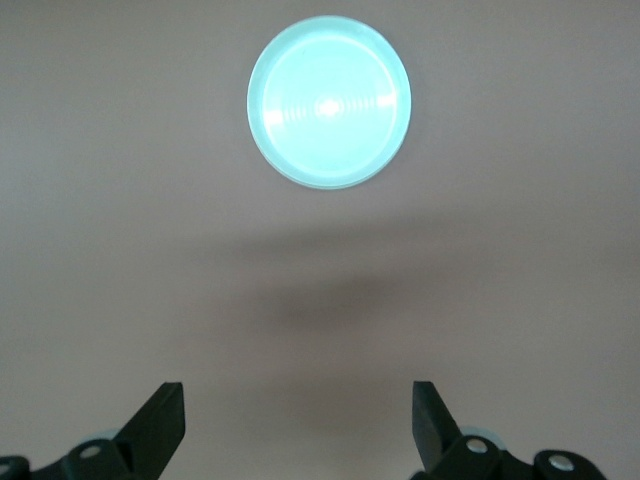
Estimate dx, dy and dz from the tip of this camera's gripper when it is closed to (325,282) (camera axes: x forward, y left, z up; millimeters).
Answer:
(324, -13, 14)

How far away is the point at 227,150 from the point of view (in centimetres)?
45.4

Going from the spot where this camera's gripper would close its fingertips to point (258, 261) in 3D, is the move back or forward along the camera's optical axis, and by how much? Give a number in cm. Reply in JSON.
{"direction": "forward", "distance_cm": 31.9}

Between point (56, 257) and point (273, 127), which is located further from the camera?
point (56, 257)

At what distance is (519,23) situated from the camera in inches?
16.51

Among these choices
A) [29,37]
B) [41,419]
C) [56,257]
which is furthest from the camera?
[41,419]

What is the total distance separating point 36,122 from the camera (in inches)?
17.60

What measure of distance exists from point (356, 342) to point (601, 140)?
379mm

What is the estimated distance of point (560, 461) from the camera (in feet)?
0.313

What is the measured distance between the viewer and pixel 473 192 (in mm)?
462

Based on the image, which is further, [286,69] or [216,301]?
[216,301]

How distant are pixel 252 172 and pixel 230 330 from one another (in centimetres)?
20.5

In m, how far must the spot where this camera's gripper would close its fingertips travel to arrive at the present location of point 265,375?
0.376

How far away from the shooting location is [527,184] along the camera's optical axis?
0.459 m

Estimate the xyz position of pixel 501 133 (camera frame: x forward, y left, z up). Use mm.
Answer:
(446, -206, 128)

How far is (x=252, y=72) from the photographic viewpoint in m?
0.435

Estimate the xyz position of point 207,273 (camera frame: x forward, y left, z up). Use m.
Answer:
(0.486, 0.145, -0.037)

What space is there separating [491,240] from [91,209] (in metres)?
0.491

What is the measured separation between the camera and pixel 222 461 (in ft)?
1.794

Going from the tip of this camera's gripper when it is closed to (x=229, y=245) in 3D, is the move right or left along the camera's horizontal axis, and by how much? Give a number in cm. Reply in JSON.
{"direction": "left", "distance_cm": 10.5}

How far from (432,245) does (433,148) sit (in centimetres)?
11.6

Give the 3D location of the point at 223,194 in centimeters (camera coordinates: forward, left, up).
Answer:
(46.5, 11.9, 6.0)

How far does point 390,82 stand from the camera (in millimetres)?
432

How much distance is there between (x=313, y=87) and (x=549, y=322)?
0.416 metres

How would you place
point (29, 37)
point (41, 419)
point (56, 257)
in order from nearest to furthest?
point (29, 37)
point (56, 257)
point (41, 419)

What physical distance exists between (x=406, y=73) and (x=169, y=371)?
47.7 cm

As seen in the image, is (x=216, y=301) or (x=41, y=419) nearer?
(x=216, y=301)
